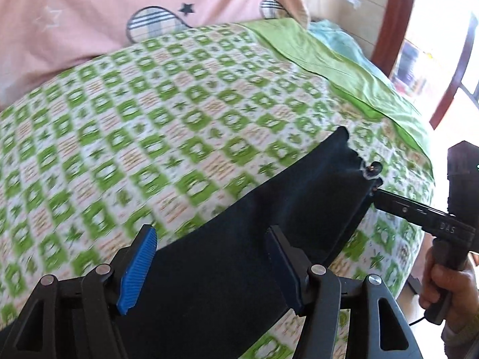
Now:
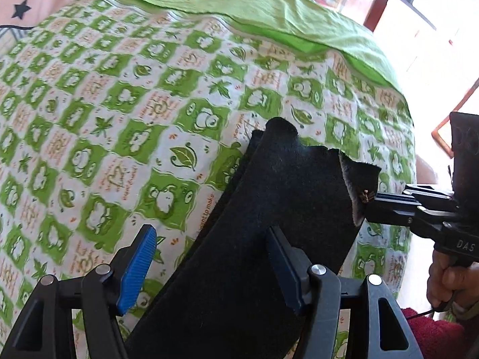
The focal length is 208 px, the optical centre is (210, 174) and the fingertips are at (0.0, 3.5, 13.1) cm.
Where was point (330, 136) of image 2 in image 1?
[371, 159]
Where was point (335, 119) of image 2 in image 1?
[376, 153]
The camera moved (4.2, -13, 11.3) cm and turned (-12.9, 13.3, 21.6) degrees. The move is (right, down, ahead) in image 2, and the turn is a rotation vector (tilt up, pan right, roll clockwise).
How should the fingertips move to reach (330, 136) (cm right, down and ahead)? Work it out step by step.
Match in image 1: (371, 159)
Lens distortion: too large to triangulate
Depth by eye ≈ 17.7 cm
Right of the camera ≈ 11.8 cm
Down from the camera ≈ -3.8 cm
Offset = (right, down, depth) - fingertips = (11.8, -3.8, 17.7) - (0.0, 3.5, 13.1) = (11.8, -7.3, 4.6) cm
If I closed now, would that point be between the fingertips? no
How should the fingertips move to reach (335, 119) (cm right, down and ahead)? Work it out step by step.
Match in image 1: (376, 153)
Lens distortion: too large to triangulate
Depth by eye ≈ 18.5 cm
Right of the camera ≈ 13.3 cm
Down from the camera ≈ -5.9 cm
Offset = (right, down, depth) - fingertips = (13.3, -5.9, 18.5) - (0.0, 3.5, 13.1) = (13.3, -9.4, 5.4) cm
If I closed now, would that point be between the fingertips? no
